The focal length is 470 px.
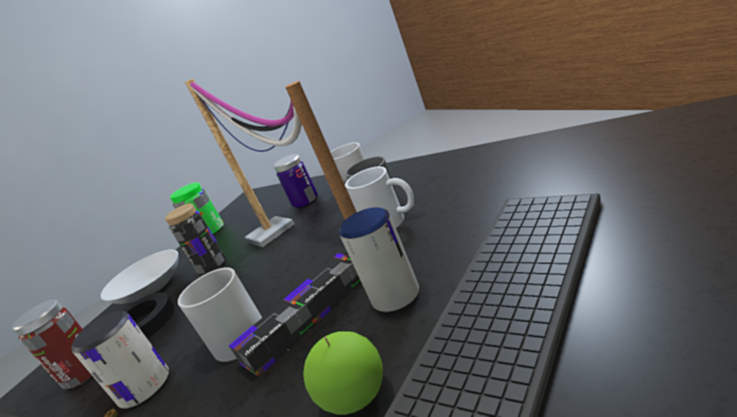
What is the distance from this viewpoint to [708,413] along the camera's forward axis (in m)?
0.350

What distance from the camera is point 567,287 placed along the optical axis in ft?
1.631

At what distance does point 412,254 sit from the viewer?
0.696 metres

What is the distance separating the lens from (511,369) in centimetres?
42.9

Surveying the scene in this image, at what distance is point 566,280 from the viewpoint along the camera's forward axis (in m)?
0.508

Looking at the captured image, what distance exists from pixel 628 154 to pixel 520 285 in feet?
1.130

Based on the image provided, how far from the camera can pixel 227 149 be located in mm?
881

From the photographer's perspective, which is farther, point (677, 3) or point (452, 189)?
point (677, 3)

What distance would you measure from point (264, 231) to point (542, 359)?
0.644 metres

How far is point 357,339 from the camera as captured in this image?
0.469 meters

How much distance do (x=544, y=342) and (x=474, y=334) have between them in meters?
0.069

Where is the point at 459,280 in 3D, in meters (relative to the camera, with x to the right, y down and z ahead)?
(0.116, 0.092, 0.600)

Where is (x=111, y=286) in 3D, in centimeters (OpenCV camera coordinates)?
(-52.0, 15.7, 95.0)

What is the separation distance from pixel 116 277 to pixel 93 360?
0.429m

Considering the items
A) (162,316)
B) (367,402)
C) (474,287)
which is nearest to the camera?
(367,402)

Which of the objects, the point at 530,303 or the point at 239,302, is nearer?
the point at 530,303

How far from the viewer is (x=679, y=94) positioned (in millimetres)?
2406
